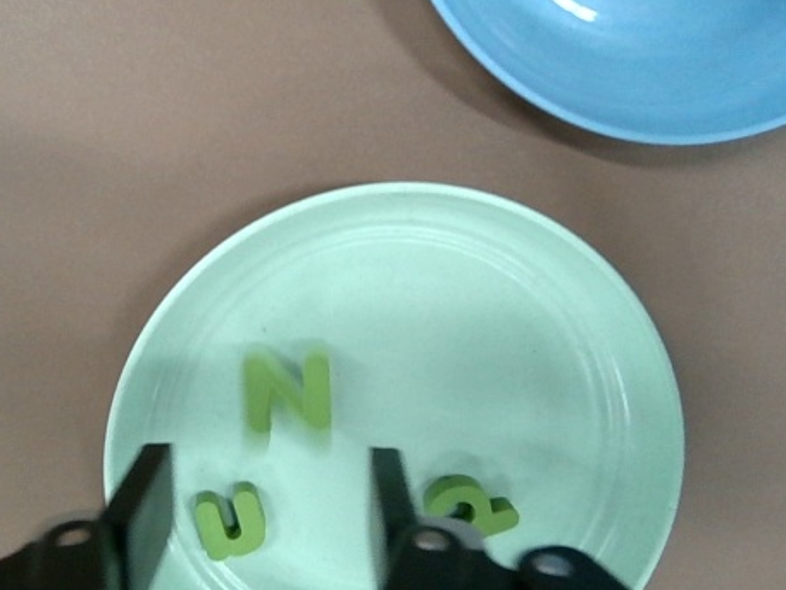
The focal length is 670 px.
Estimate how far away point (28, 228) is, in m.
0.235
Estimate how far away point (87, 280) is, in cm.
23.8
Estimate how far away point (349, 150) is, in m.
0.237
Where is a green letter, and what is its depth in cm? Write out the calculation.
Location: (454, 495)
Edge pixels: (429, 487), (517, 523)
Size in pixels = sqrt((517 - 429)**2 + (523 - 487)**2) = 95 px
True size ~ 3.4 cm
Depth = focal length * true size / size in pixels = 670 * 3.4 / 95 = 24.0 cm
